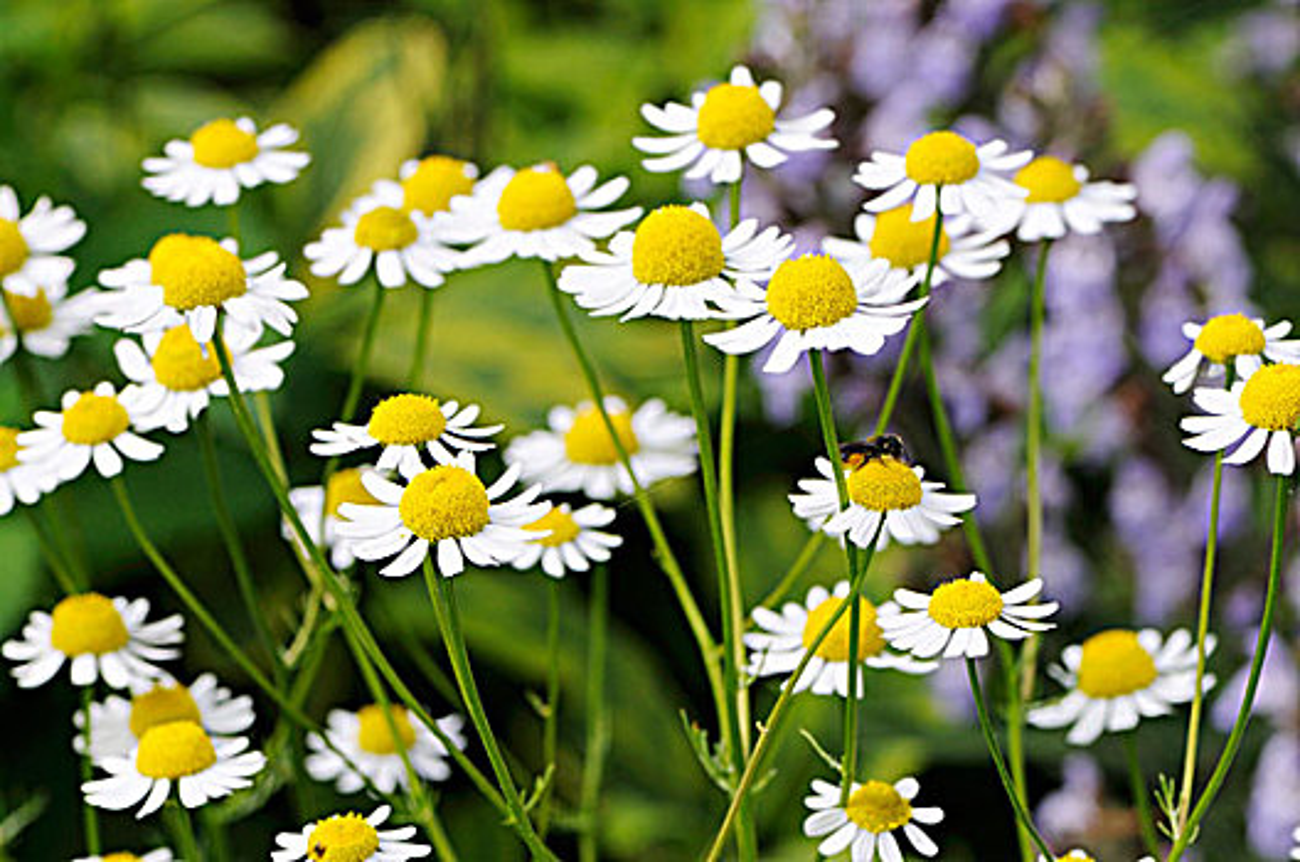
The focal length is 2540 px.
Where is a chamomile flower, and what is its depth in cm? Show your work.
Location: (673, 267)
Edges: (562, 289), (791, 242)
Apparent size = √((791 − 562)² + (289 − 242)²) = 234 px
Actual size ≈ 2.2 cm
Depth = focal length × actual size ÷ apparent size = 2540 × 2.2 ÷ 234 = 23.9 cm
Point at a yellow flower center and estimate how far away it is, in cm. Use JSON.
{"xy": [675, 247], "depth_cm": 23.9}
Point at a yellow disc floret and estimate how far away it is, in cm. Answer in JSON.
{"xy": [195, 272], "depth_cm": 24.5}
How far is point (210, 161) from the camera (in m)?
0.286
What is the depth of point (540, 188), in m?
0.264
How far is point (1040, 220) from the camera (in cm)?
27.5
